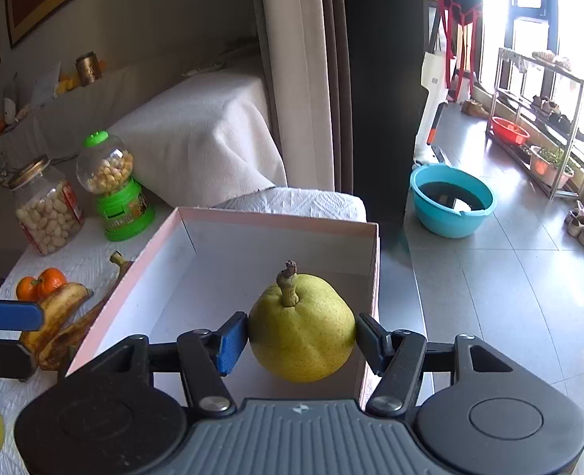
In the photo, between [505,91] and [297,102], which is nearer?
[297,102]

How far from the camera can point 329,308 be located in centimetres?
12.1

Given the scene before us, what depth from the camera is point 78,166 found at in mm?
314

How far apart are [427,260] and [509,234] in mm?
498

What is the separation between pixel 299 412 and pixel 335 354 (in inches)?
2.62

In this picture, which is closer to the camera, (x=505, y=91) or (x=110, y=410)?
(x=110, y=410)

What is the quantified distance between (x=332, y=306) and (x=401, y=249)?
991 millimetres

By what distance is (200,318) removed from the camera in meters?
0.257

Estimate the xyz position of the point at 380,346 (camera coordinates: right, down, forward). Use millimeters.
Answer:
(32, 39, 98)

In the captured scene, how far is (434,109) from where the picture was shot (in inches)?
45.21

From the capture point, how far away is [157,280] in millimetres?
254

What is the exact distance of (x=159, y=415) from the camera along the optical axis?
0.156 feet

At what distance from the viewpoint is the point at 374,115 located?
0.843 metres

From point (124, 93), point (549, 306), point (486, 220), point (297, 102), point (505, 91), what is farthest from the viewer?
point (505, 91)

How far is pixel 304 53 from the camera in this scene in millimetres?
420

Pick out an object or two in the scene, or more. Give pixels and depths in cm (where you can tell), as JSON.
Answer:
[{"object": "teal basin", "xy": [452, 200], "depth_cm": 119.9}, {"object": "shoe rack", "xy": [544, 114]}, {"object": "yellow-green pear", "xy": [302, 330], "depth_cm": 11.5}, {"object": "peanut jar", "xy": [46, 212]}, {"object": "pink box", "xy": [274, 220], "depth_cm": 25.8}]

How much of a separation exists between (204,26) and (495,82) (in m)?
2.248

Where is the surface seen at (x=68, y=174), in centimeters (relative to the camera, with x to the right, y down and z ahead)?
(-79.3, -22.9, 79.4)
